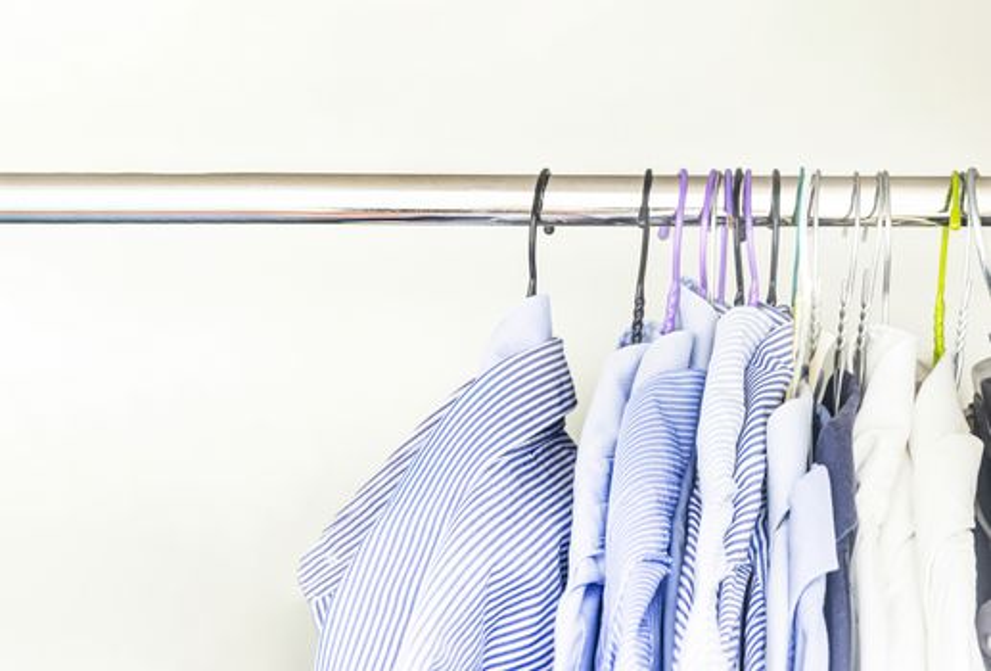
Measure the straight-line distance from the black plastic hanger at pixel x=643, y=261 to the shirt collar at pixel x=809, y=532. In mm, please. A rough figure will do. Spell it out. One hundred seventy-nine millimetres.
At what distance from the camera does the shirt collar at pixel x=809, y=532 appear in mm? A rough figure will do. Spell it out. Nine hundred seventy millimetres.
Quick check: how far is the purple hanger at pixel x=675, y=257 from the hanger at pixel x=848, y=292 in mm? A rough figure will do. Spell it out. One hundred four millimetres.
